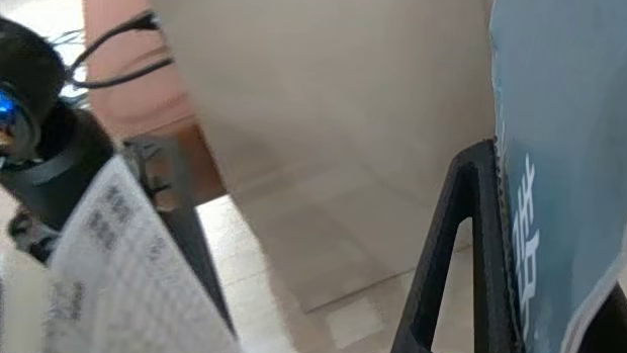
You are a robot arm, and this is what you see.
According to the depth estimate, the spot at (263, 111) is 0.85 m from the camera.
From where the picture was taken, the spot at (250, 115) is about 0.85 m away.
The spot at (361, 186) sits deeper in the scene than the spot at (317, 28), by 0.18 m.
